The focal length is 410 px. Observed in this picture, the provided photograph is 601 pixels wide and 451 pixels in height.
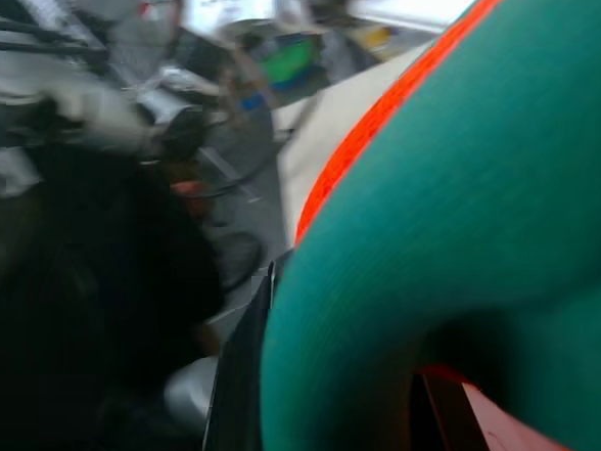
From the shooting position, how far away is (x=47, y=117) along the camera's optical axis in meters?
0.29

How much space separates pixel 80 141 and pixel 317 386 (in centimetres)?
34.8

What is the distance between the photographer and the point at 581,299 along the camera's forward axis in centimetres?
6.0

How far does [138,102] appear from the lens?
369 mm

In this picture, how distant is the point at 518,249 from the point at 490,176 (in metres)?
0.01

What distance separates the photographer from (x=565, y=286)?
0.06 meters

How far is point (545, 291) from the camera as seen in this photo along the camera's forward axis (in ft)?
0.19

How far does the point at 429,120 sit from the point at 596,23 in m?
0.02

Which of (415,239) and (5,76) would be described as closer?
(415,239)

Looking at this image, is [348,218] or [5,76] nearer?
[348,218]

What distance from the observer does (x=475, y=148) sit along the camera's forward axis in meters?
0.05

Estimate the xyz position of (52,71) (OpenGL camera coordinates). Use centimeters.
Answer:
(-19.0, 11.8, -30.3)

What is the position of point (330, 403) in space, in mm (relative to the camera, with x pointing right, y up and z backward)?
(4, -26, -59)

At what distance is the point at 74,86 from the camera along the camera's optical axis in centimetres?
31.5

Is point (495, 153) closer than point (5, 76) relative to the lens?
Yes

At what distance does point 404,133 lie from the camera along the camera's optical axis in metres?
0.05

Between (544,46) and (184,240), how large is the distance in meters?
0.83

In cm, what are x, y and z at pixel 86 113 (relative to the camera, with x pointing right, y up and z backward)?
(-17.5, 9.2, -32.5)

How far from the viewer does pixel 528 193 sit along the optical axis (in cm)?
5.0

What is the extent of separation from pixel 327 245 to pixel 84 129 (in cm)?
33.7
